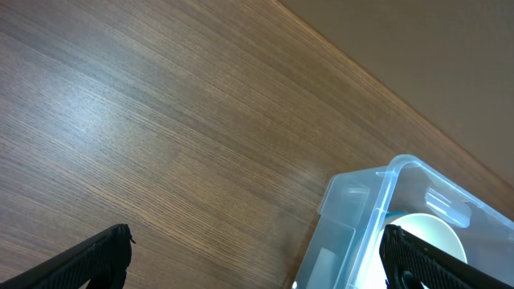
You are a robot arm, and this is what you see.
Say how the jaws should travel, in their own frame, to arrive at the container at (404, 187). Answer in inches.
It's 7.5 inches right, 4.9 inches down and 8.2 inches forward.
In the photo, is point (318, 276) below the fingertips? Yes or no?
Yes.
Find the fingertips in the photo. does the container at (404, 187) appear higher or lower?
In the photo, the container at (404, 187) appears higher than the fingertips.
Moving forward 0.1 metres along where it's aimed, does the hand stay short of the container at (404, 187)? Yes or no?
Yes
